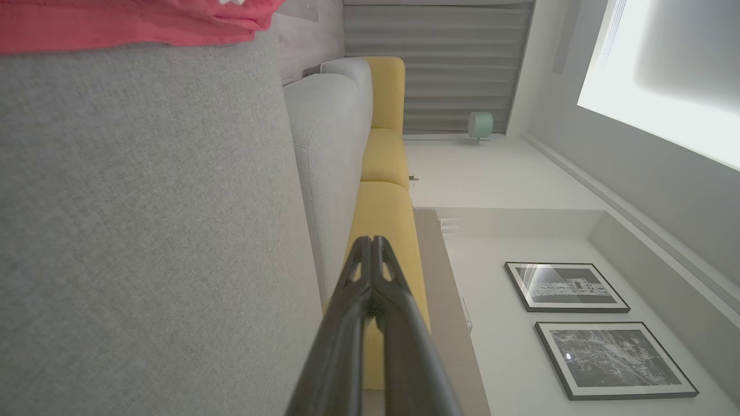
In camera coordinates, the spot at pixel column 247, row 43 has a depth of 10 in.
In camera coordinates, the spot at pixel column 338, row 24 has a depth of 110 in.
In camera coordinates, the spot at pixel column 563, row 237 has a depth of 89 in.
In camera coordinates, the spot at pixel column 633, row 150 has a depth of 85 in.
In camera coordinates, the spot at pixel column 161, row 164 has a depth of 6 in.
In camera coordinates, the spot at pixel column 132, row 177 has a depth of 5 in.
